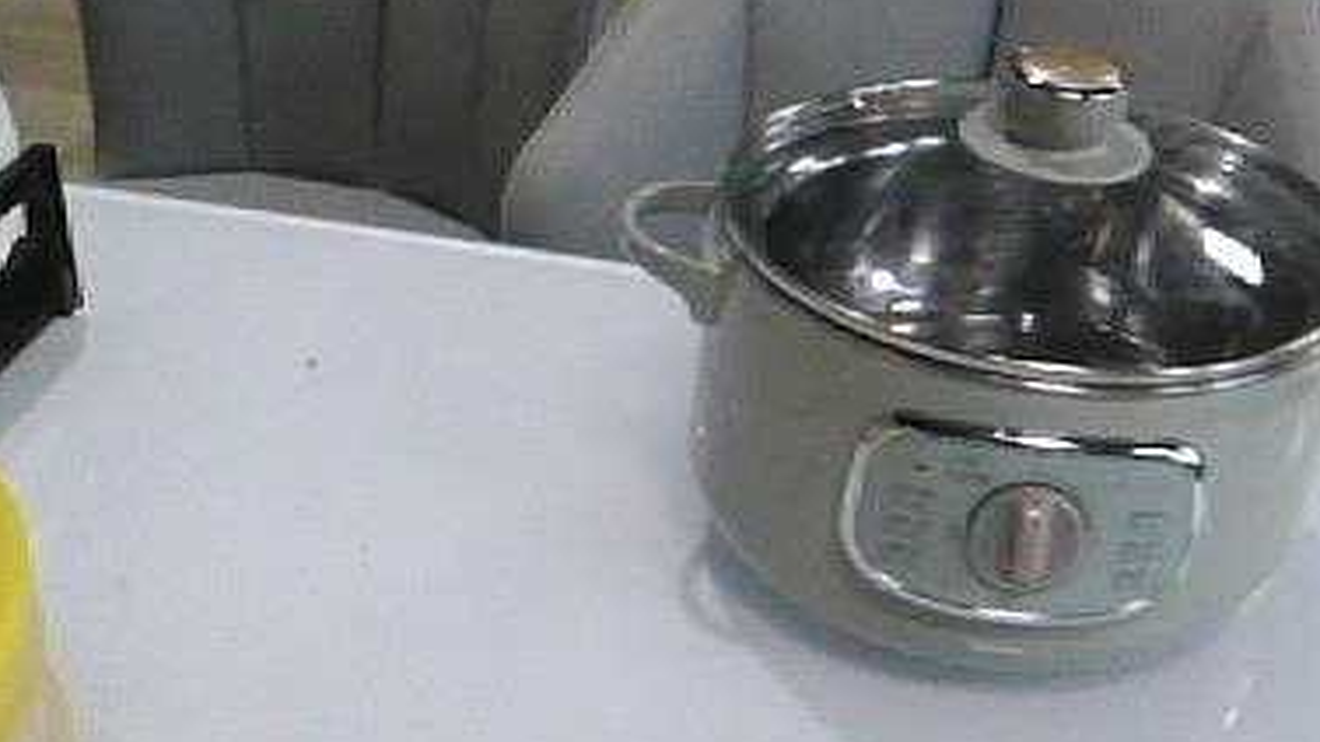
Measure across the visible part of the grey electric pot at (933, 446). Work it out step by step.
Real span ≈ 24.9 cm
Opposite edges: (727, 171), (1286, 550)
Span in pixels = √((1286 - 727)² + (550 - 171)²) = 675 px
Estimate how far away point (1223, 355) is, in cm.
57.9
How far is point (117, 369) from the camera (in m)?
0.760
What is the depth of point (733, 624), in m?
0.661
